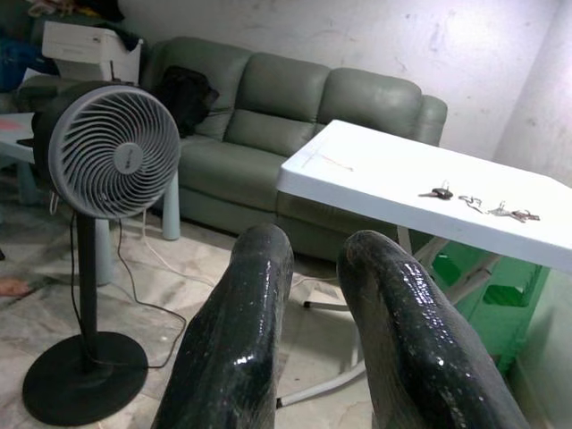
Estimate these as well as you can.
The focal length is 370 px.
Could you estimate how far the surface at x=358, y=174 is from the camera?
Estimated at 67.5 cm.
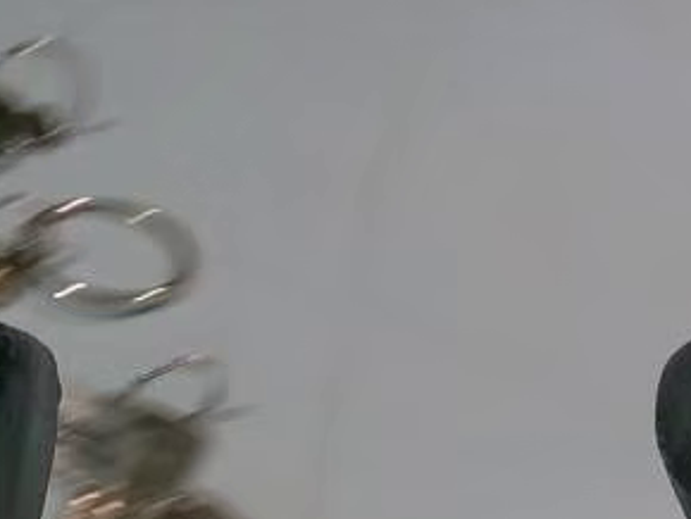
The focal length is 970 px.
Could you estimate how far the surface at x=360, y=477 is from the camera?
Estimated at 19.9 cm.
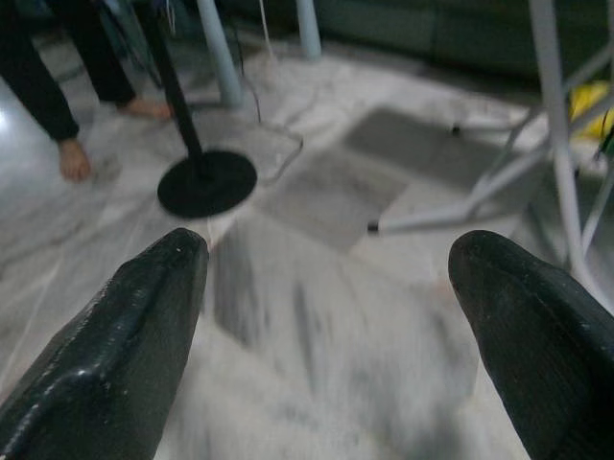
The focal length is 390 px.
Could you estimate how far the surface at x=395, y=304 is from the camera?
Estimated at 81.8 cm.
